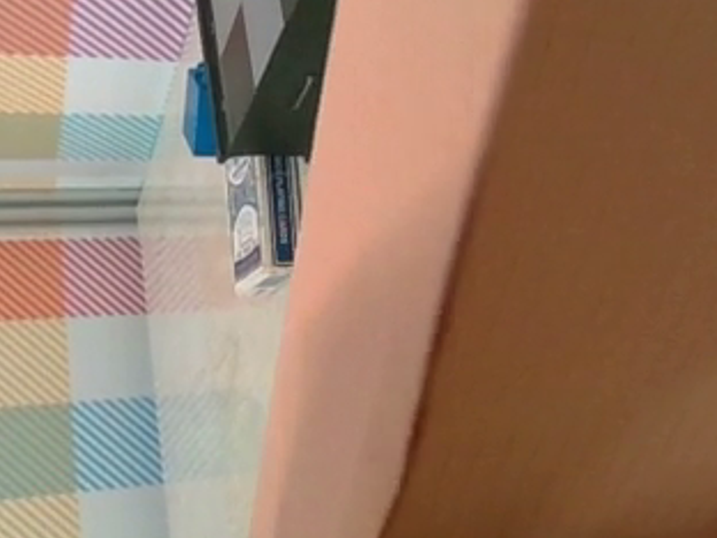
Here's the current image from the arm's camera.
farther target (the surface at column 350, row 488, the surface at column 612, row 389) - The surface at column 612, row 389.
camera range to the surface at column 40, row 162 - 0.84 metres.
distance camera to the surface at column 47, row 440 - 0.84 metres.
the surface at column 538, row 428 depth (from camera) - 0.11 metres.
estimated 3D distance, the surface at column 40, row 162 to the surface at column 350, row 488 - 0.84 metres.
dist the surface at column 538, row 428 to the surface at column 329, row 534 - 0.04 metres.
further back: the surface at column 329, row 534 or the surface at column 256, row 5 - The surface at column 256, row 5.
spatial distance the surface at column 612, row 389 to the surface at column 47, row 440 - 0.82 metres.
